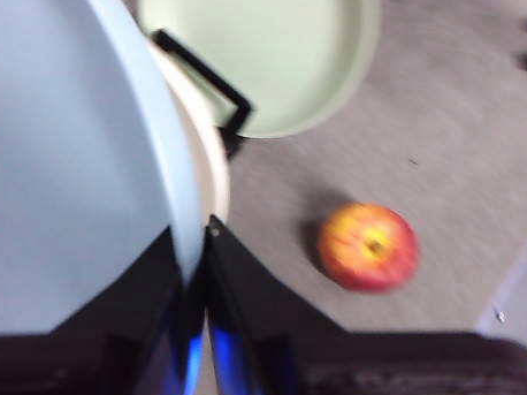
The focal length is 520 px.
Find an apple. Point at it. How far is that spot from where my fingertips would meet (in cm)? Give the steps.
Where the fingertips would meet: pixel (195, 232), depth ≈ 13.3 cm
Apple: pixel (367, 244), depth ≈ 39.8 cm
Ahead = object depth - fingertip depth = 39.8 - 13.3 = 26.5 cm
Right of the fingertips ≈ 13.0 cm
Down from the fingertips ≈ 6.2 cm
Distance = sqrt(ahead^2 + right^2 + down^2) = sqrt(26.5^2 + 13.0^2 + 6.2^2) = 30.2 cm
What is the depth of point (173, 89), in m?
0.29
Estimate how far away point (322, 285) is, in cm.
44.6
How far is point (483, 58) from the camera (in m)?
0.56
